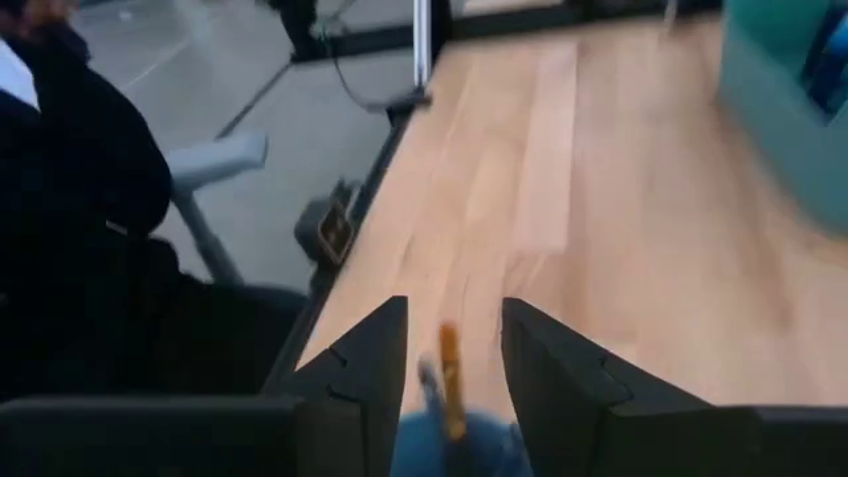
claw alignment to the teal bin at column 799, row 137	Right 25.0 centimeters, up 2.0 centimeters.
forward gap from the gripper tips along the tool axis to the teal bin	20.3 centimeters.
